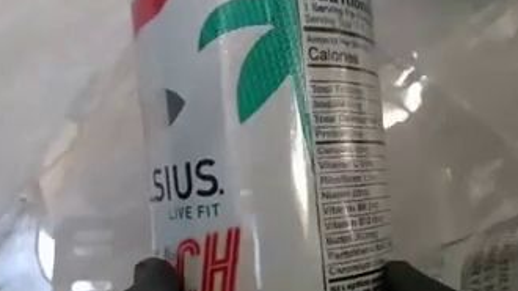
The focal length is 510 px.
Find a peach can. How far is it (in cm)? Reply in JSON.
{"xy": [255, 150], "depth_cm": 9.6}
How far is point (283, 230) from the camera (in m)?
0.10
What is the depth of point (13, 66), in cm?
15.2
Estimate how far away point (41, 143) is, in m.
0.15
